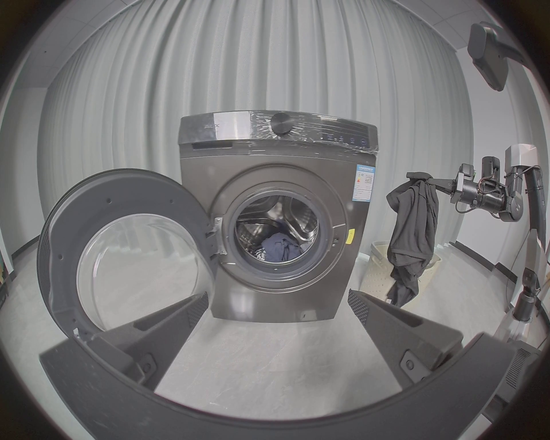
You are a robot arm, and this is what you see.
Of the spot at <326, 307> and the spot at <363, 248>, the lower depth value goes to the spot at <326, 307>.
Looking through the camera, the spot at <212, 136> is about 34.7 cm away.
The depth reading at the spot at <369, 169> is 38.9 cm.
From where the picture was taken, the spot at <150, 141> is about 77.3 cm away.
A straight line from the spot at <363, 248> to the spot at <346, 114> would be 105.3 cm long.
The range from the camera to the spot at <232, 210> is 43.9 cm.
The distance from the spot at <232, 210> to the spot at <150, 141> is 95.2 cm.
